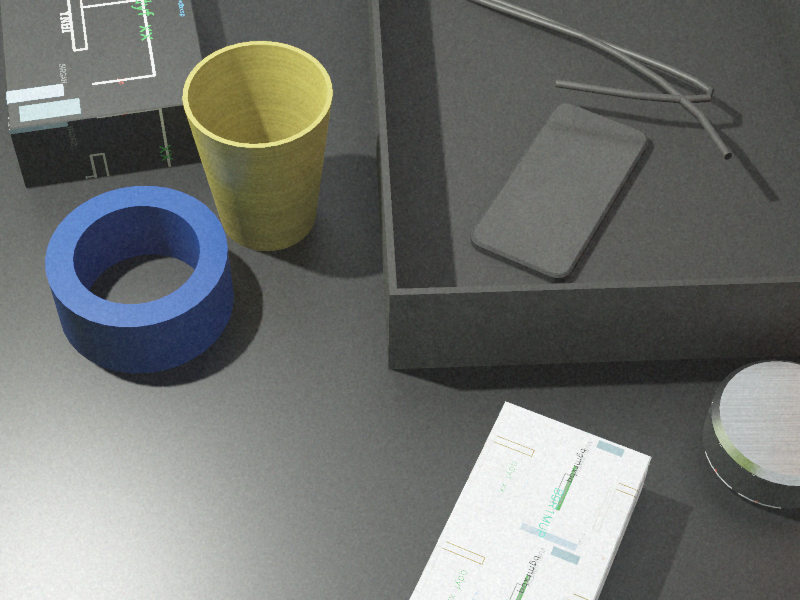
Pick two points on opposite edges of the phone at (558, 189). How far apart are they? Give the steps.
Real size ~ 7.1 cm
Edge pixels: (516, 164), (604, 217)
Size in pixels = sqrt((604 - 516)**2 + (217 - 164)**2) = 103 px
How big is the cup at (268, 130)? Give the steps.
Real size ~ 13.1 cm
Edge pixels: (240, 43), (303, 237)
Size in pixels = sqrt((303 - 240)**2 + (237 - 43)**2) = 204 px
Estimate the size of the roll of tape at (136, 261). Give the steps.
Real size ~ 11.9 cm
Edge pixels: (126, 187), (152, 371)
Size in pixels = sqrt((152 - 126)**2 + (371 - 187)**2) = 186 px
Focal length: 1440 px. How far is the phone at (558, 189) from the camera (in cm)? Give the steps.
Depth = focal length * real size / size in pixels = 1440 * 7.1 / 103 = 99.3 cm
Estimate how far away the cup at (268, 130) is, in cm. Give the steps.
Depth = focal length * real size / size in pixels = 1440 * 13.1 / 204 = 92.5 cm
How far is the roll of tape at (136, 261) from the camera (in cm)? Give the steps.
Depth = focal length * real size / size in pixels = 1440 * 11.9 / 186 = 92.1 cm
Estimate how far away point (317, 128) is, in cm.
84.8
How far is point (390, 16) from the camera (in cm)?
106.1
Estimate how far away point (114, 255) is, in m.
0.92
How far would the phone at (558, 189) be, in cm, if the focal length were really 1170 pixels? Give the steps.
Depth = focal length * real size / size in pixels = 1170 * 7.1 / 103 = 80.7 cm
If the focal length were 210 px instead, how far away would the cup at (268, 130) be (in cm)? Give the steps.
Depth = focal length * real size / size in pixels = 210 * 13.1 / 204 = 13.5 cm
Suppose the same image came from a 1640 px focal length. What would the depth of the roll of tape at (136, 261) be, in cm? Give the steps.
Depth = focal length * real size / size in pixels = 1640 * 11.9 / 186 = 104.9 cm
